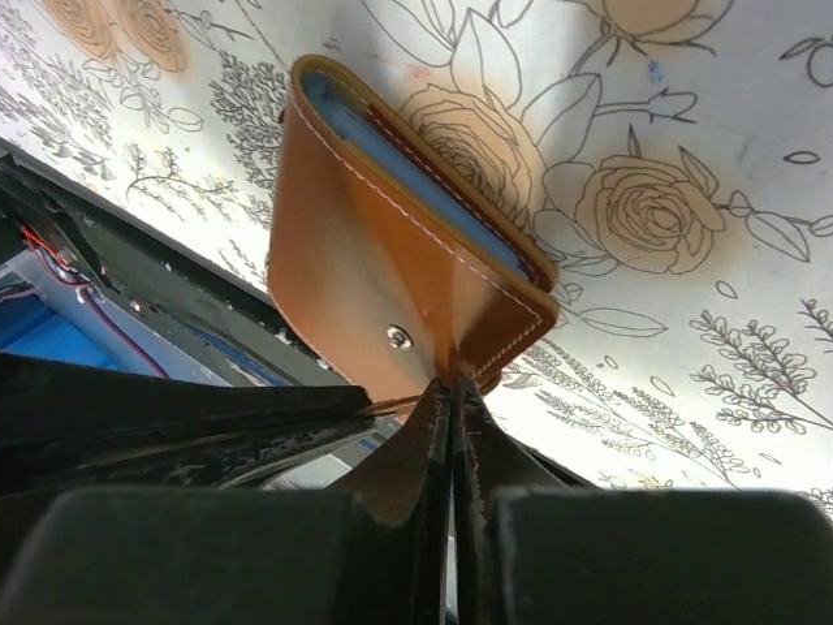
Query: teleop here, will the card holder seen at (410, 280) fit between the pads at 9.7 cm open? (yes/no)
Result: Yes
